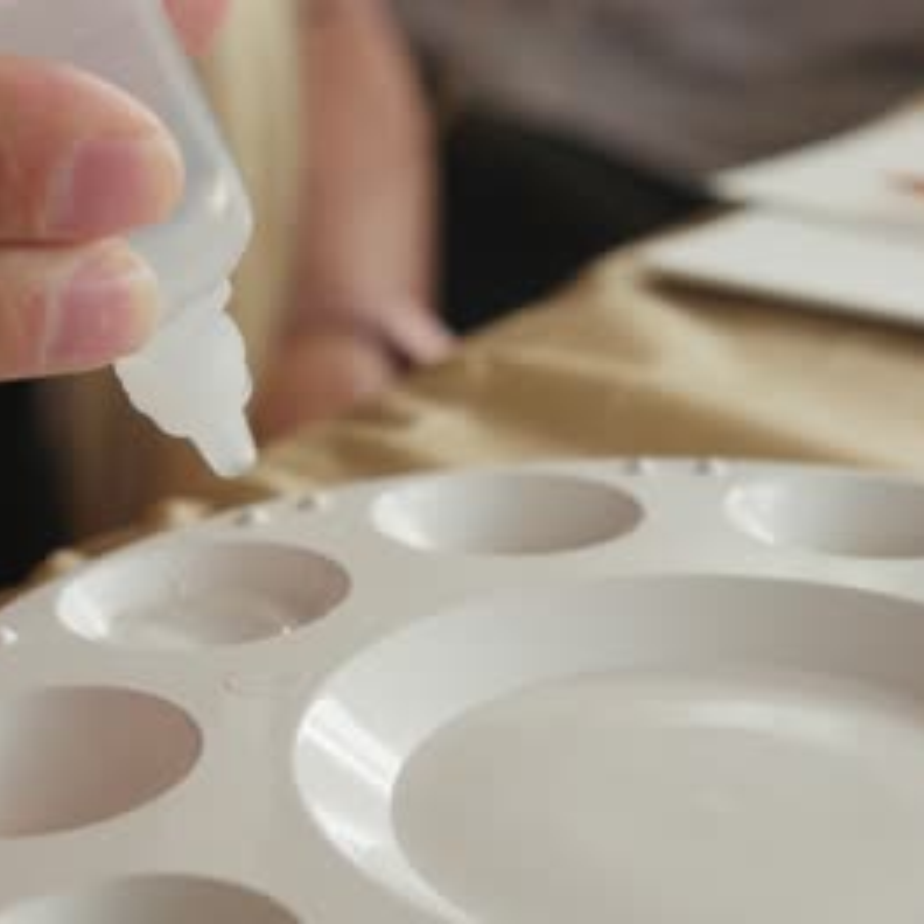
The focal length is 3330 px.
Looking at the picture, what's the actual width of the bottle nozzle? approximately 1.2 cm
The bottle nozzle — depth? approximately 34.3 cm
